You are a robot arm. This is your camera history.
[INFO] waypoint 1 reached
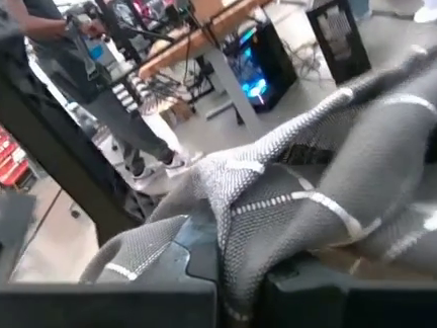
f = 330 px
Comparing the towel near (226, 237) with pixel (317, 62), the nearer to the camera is the towel near (226, 237).
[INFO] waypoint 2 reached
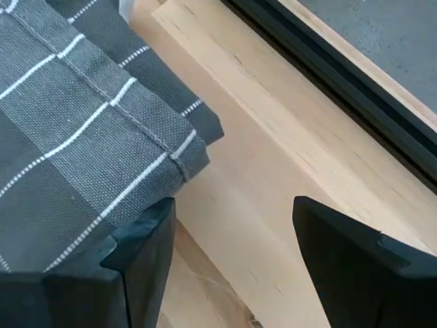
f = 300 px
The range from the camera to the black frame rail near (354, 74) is 0.21 m.
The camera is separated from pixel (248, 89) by 0.22 m.
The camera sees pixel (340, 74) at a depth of 0.21 m.
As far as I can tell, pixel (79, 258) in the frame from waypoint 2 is 0.06 m from the camera.
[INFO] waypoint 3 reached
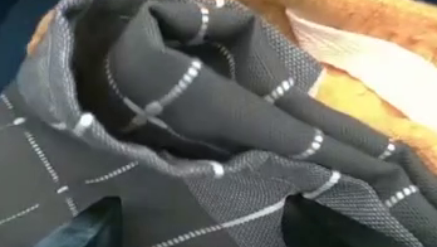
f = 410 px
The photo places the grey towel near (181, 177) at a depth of 0.11 m.
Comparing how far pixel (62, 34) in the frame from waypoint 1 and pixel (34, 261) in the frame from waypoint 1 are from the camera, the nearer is pixel (62, 34) in the frame from waypoint 1.
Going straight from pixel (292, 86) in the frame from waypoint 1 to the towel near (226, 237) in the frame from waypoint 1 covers 2.61 m.
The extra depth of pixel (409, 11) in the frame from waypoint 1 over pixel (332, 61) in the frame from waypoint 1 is 0.38 m.
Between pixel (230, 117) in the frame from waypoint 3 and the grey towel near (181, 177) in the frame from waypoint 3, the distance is 0.02 m.
